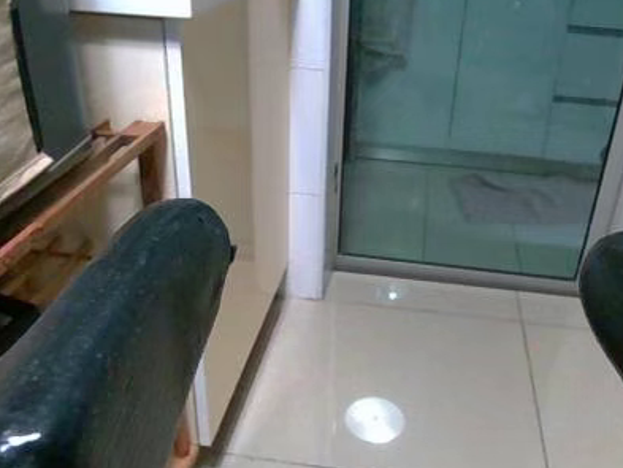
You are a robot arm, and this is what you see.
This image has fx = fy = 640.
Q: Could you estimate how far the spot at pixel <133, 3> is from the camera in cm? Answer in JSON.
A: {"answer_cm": 65.0}
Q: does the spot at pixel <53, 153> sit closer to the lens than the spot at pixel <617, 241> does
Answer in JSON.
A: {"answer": false}
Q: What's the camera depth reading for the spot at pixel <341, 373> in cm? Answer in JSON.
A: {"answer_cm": 116.0}
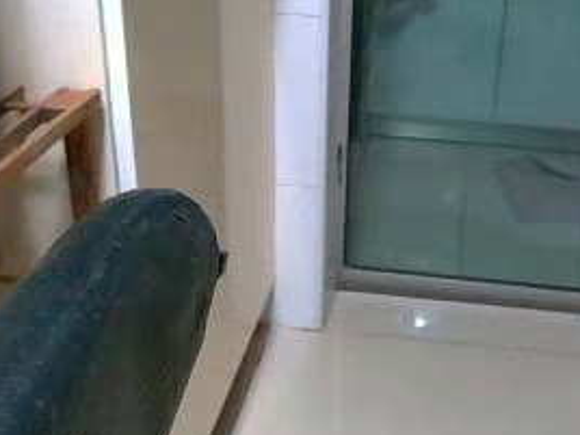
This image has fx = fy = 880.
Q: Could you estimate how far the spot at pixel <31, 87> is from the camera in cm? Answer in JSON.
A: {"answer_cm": 72.5}
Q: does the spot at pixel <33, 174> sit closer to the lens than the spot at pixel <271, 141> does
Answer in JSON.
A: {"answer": true}
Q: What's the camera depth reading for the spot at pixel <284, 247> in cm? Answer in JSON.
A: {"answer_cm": 122.8}
